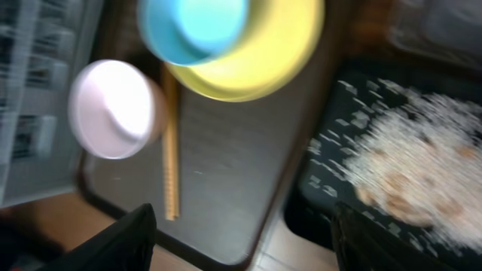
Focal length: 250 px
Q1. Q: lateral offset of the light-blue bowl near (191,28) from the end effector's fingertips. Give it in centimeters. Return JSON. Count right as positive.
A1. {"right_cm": -6.0}

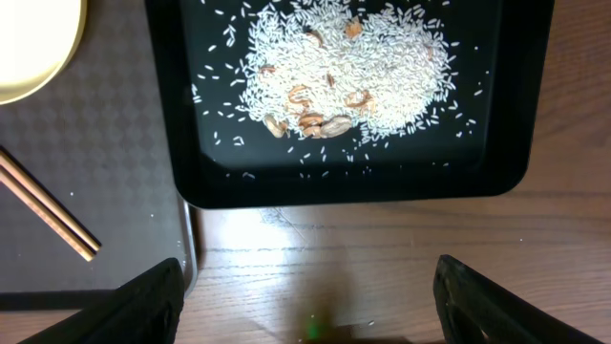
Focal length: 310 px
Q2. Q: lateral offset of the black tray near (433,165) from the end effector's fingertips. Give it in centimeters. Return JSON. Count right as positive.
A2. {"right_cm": 11.5}

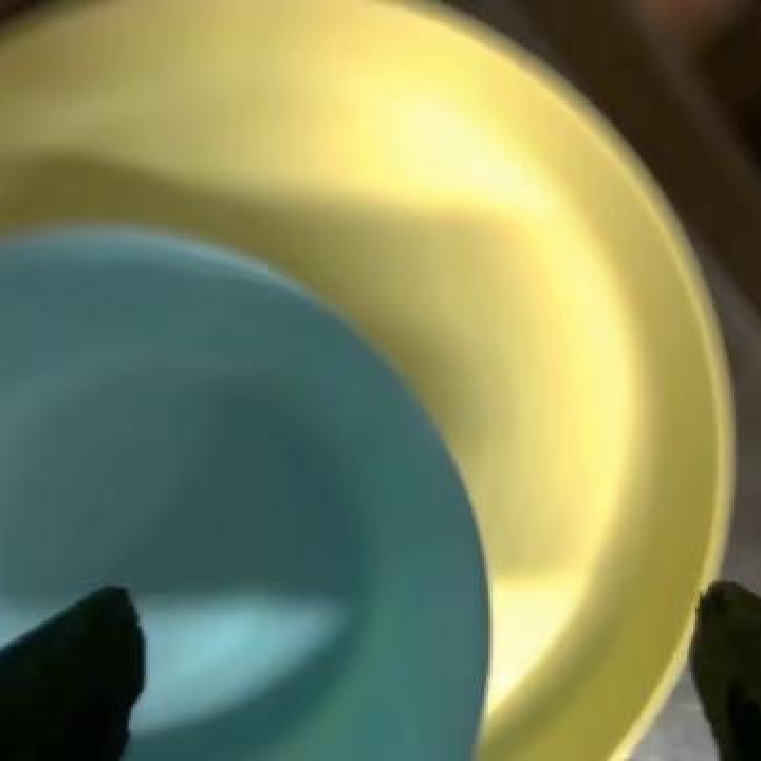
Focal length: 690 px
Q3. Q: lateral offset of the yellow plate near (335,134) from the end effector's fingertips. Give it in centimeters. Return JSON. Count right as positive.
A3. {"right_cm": -1.6}

